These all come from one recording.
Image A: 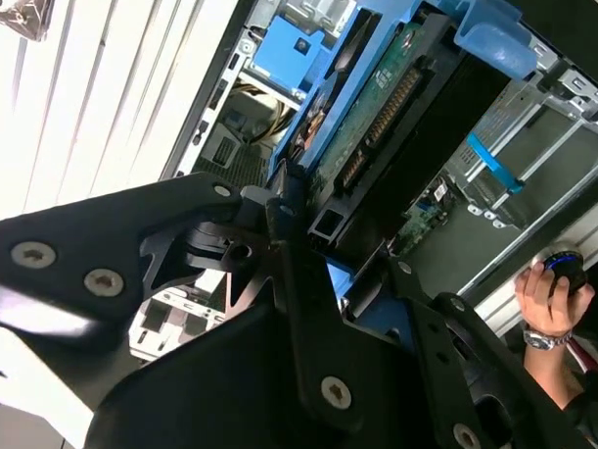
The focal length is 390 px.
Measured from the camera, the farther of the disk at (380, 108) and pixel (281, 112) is pixel (281, 112).
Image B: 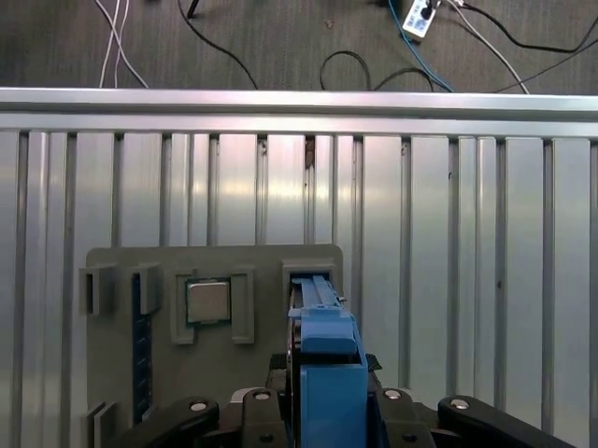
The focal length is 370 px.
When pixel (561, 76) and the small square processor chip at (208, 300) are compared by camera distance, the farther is pixel (561, 76).
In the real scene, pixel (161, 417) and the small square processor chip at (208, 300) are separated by 0.190 meters, point to point.
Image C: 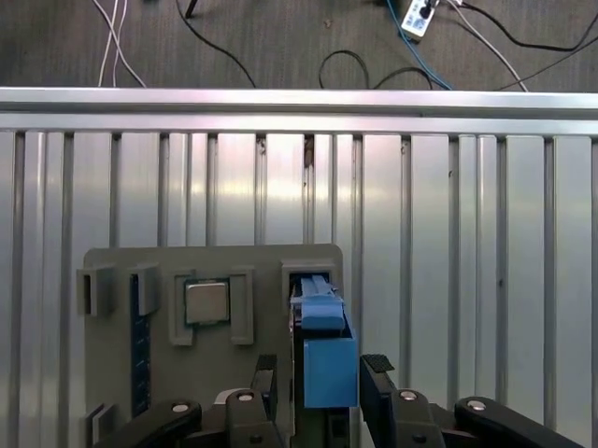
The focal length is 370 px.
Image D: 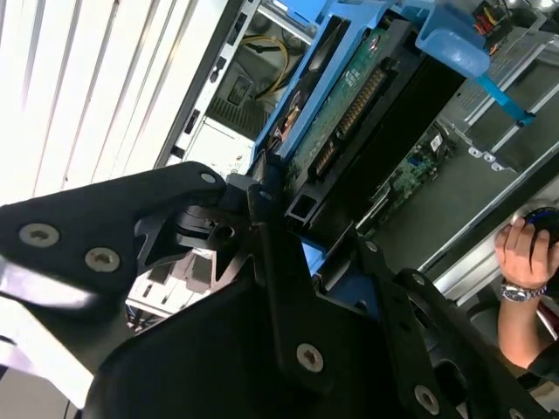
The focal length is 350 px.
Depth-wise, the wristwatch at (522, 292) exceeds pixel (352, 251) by 0.518 meters.
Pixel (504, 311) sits 0.742 meters from the camera.
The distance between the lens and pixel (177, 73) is 0.296 meters.
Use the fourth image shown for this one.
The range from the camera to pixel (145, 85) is 0.475 meters.
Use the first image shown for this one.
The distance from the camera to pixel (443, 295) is 0.122 meters.
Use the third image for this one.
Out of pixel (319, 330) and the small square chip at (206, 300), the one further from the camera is the small square chip at (206, 300).
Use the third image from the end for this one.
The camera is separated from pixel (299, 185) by 0.308 meters.
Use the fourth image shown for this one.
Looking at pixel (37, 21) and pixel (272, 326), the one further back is pixel (37, 21).
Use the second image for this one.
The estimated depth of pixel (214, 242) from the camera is 0.308 meters.
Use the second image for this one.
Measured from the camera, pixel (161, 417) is 0.100 meters away.
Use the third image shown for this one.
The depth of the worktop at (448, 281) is 0.306 meters.
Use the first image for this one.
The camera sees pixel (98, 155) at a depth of 0.521 meters.
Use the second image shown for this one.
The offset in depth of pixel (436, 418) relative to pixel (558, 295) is -0.196 meters.
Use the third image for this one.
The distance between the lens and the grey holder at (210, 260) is 0.294 meters.
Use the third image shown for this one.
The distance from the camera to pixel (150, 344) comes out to 0.293 meters.
